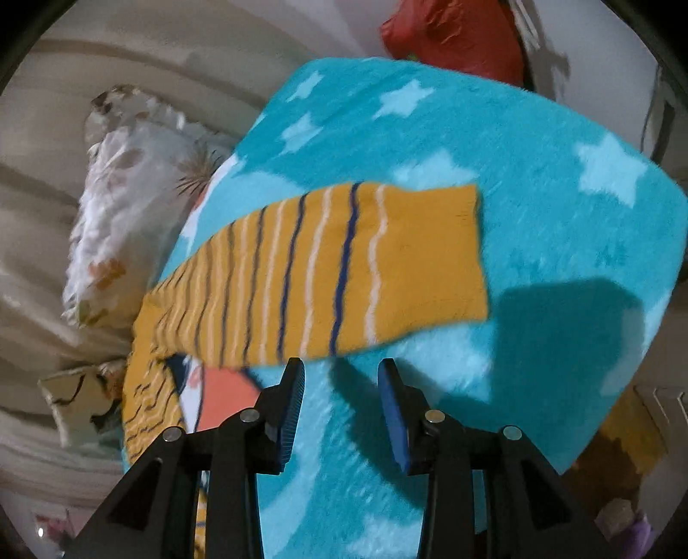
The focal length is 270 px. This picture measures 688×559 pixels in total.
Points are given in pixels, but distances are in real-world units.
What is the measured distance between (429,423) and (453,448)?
0.01 m

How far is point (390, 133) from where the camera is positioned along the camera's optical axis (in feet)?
0.55

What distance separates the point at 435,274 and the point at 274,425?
0.10m

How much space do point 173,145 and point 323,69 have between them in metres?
0.24

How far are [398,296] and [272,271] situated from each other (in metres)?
0.10

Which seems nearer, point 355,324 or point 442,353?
point 442,353

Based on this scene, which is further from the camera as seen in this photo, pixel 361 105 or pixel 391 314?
pixel 361 105

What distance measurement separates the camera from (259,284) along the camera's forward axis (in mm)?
203

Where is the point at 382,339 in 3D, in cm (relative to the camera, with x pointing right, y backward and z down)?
(2.3, -13.9, 2.3)

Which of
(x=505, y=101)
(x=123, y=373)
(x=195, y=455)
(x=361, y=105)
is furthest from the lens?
(x=123, y=373)

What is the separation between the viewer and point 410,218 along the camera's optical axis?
0.14 meters

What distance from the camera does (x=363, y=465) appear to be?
0.13 m

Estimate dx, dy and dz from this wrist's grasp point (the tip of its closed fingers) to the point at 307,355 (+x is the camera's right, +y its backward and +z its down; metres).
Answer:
(-0.022, -0.036, 0.002)

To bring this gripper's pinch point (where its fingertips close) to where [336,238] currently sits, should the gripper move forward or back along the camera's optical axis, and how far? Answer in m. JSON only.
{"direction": "forward", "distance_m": 0.038}

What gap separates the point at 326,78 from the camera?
240 millimetres

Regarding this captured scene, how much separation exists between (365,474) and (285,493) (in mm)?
78

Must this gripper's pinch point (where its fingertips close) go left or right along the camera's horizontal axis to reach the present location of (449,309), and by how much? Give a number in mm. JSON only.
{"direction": "right", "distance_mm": 53}

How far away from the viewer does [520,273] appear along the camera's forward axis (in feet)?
0.35

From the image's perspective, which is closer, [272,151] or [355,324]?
[355,324]

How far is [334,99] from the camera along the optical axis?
0.22 m

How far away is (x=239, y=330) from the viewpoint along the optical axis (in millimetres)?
208

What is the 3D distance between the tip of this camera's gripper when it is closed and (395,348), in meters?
0.03

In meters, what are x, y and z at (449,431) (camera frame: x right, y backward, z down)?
(0.033, -0.068, 0.041)

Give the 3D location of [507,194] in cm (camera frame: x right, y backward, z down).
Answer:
(9.1, -11.5, -5.5)

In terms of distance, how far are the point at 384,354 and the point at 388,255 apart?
0.06 m

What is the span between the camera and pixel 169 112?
24.9 cm

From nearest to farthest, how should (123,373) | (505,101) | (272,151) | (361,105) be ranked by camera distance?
(505,101) < (361,105) < (272,151) < (123,373)
